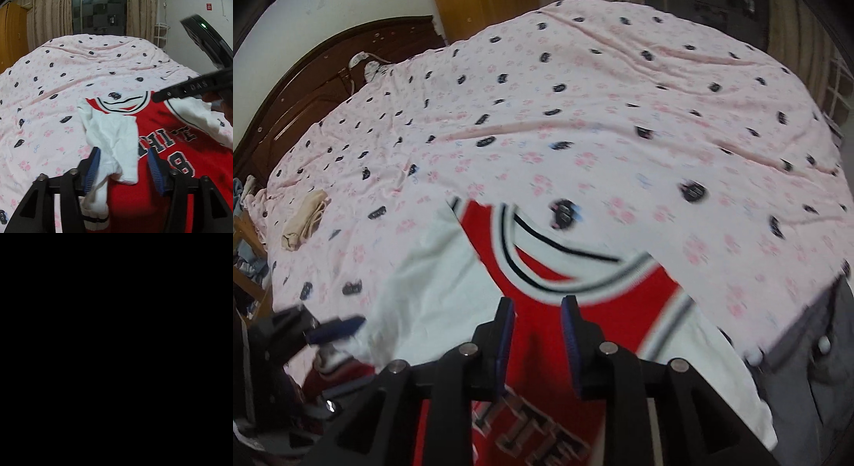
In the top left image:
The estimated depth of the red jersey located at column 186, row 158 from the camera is 138 mm.
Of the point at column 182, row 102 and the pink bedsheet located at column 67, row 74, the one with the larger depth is the pink bedsheet located at column 67, row 74.
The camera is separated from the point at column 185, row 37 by 1129 mm.
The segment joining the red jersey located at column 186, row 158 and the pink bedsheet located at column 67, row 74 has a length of 607 mm.
